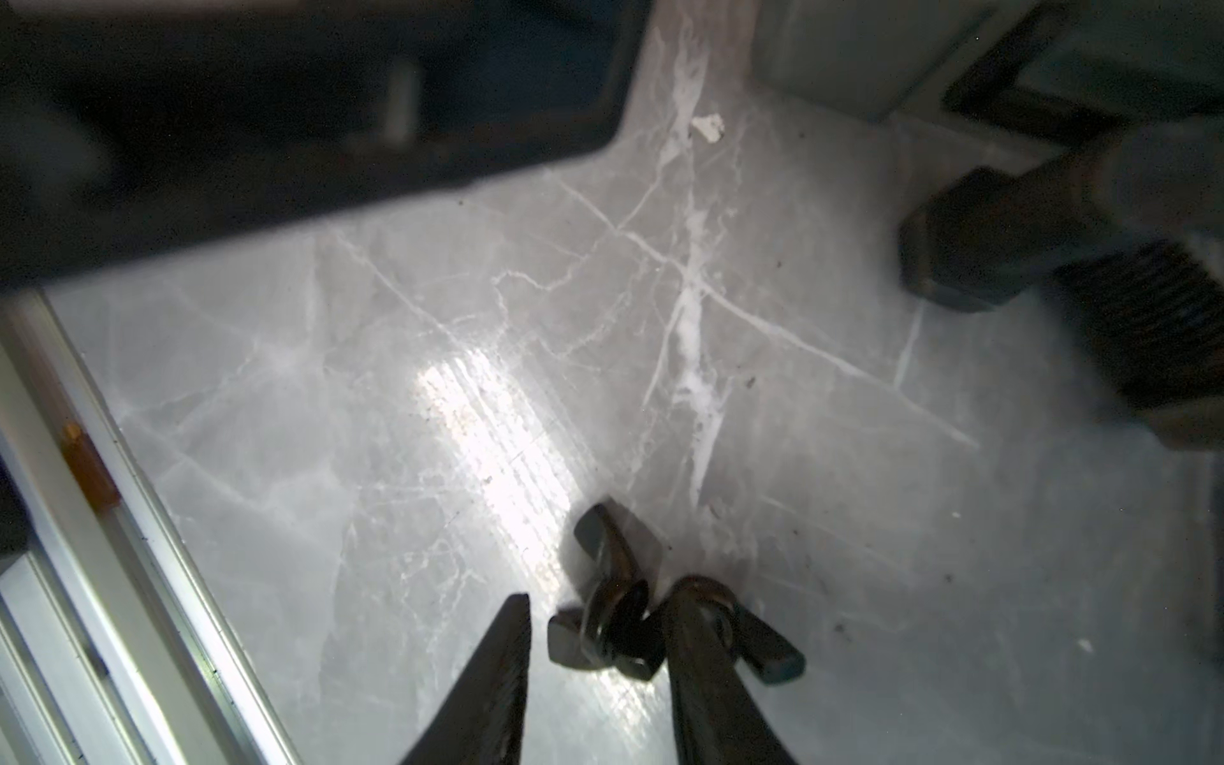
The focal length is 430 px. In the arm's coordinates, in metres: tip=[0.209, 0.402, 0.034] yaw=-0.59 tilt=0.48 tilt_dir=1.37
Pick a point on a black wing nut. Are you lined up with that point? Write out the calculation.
Black wing nut: at (606, 625)
Spot straight below the gripper: (598, 605)
Error right in the image ≈ 0.002 m
Error up in the image ≈ -0.003 m
Image right, in the arm's axes = (cos(yaw), sin(yaw)) = (cos(-0.59), sin(-0.59)) = (0.831, -0.556)
Image up, in the arm's axes = (-sin(yaw), cos(yaw)) = (0.556, 0.831)
Move = error right · image right + error up · image up = 0.002 · (0.831, -0.556) + (-0.003) · (0.556, 0.831) = (0.000, -0.004) m
Goal = tip + move = (0.209, 0.402) + (0.000, -0.004) = (0.209, 0.398) m
Distance to move = √(0.000² + (-0.004)²) = 0.004 m
Lined up (within 0.02 m)? 0.004 < 0.02, so yes
